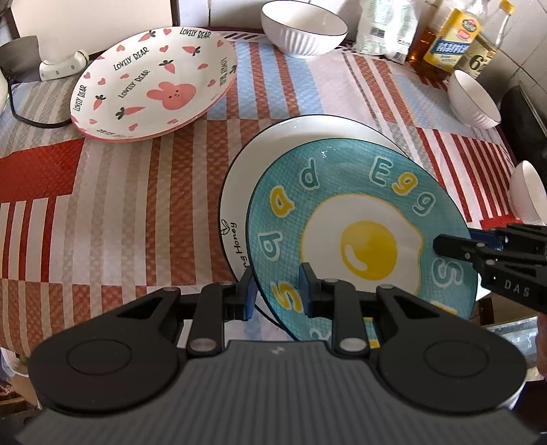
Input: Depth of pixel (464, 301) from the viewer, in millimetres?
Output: About 151 mm
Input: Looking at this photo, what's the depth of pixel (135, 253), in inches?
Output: About 7.6 in
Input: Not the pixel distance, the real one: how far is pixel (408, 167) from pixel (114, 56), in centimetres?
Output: About 37.3 cm
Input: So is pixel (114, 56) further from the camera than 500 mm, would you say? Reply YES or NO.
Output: NO
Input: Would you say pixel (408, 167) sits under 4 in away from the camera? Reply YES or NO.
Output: NO
